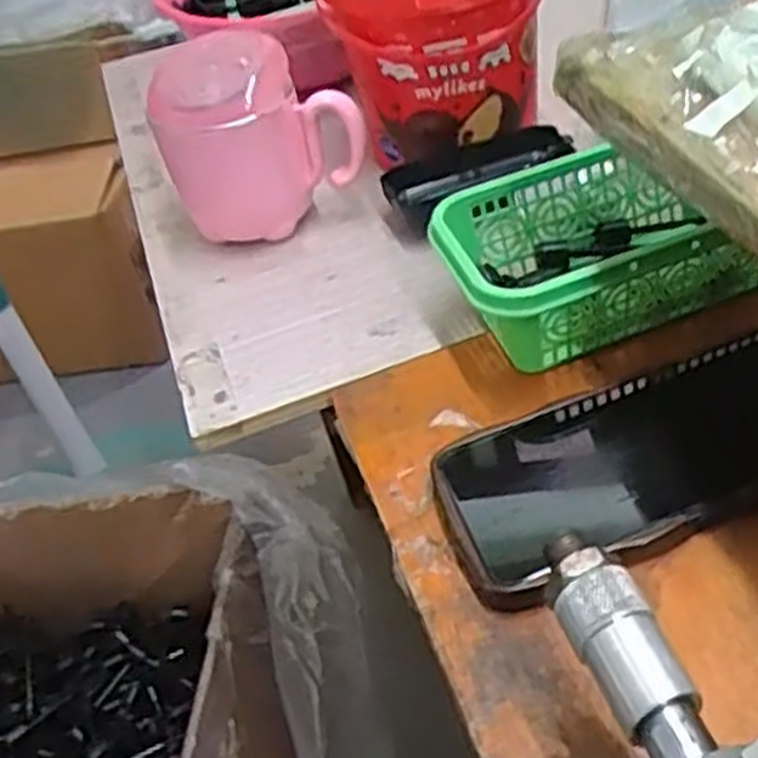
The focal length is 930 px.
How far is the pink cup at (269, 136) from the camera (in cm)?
53.1
